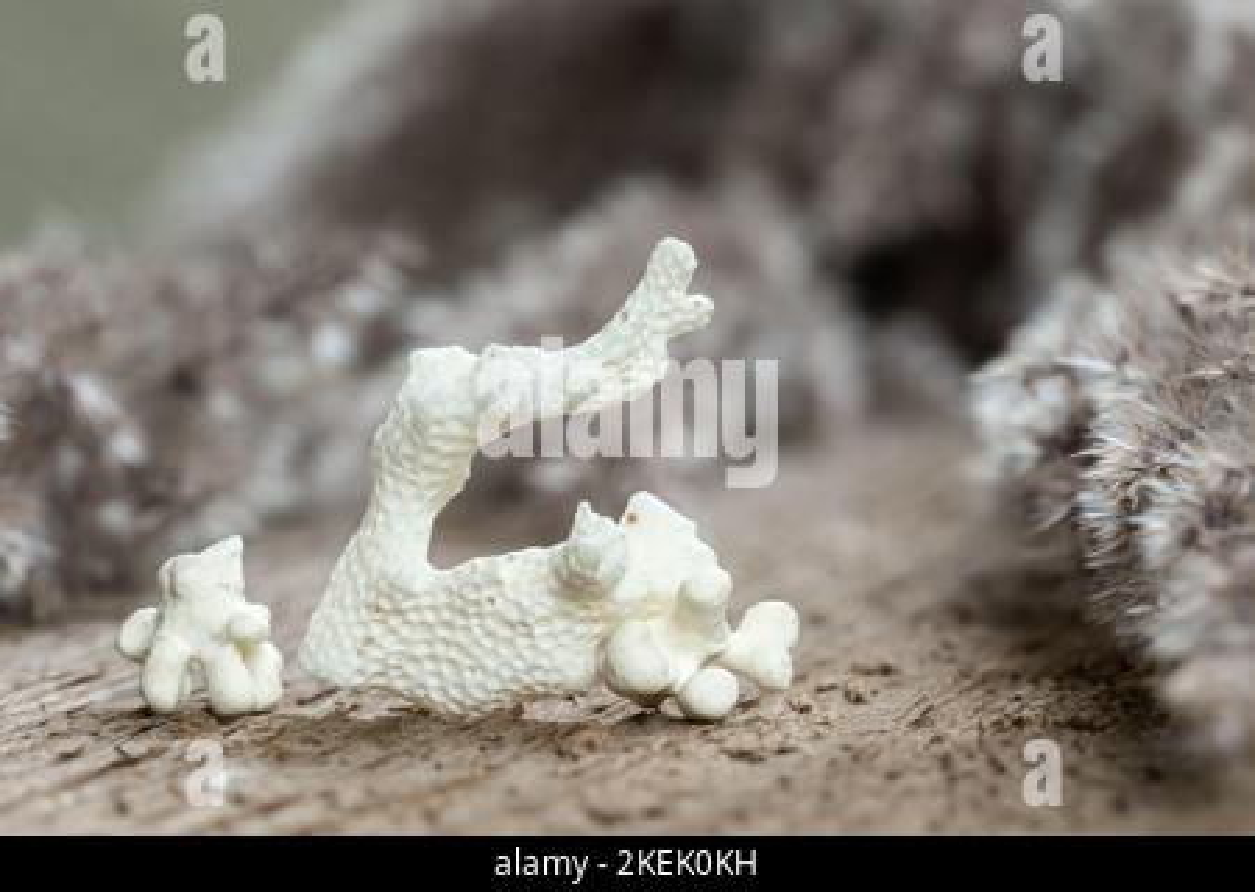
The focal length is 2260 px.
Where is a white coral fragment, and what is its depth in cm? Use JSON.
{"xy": [564, 586], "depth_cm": 22.0}
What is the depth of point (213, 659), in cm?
22.5
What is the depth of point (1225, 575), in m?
0.200
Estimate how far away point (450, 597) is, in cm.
22.3
